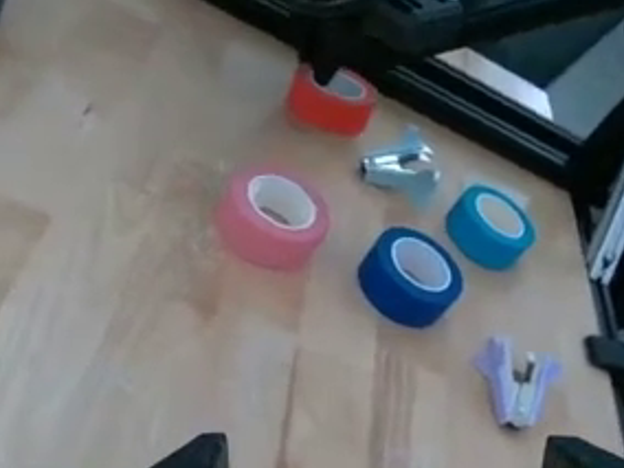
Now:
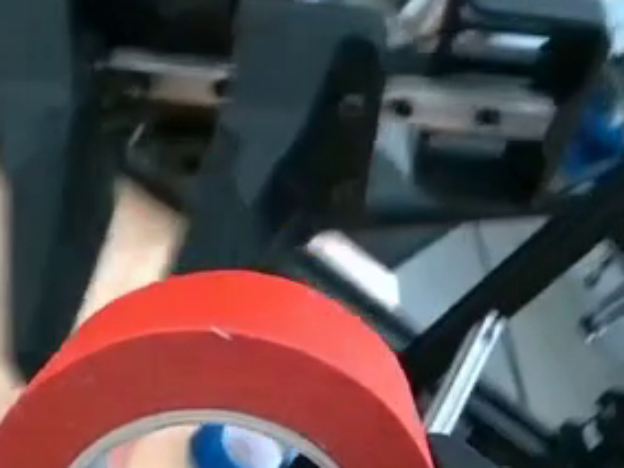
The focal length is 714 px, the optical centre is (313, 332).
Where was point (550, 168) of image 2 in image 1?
moved
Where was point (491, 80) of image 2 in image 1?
out of view
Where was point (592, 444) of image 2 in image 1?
out of view
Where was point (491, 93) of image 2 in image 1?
out of view
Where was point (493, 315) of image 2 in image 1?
out of view
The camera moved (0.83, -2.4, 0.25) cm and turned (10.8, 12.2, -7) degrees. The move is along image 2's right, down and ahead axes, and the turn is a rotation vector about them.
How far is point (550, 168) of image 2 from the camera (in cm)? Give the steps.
Match in image 1: it moved, so can't triangulate
Depth by eye ≈ 17.2 cm
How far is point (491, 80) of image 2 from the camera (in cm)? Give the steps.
Match in image 1: out of view, so can't triangulate
Depth by eye ≈ 16.4 cm
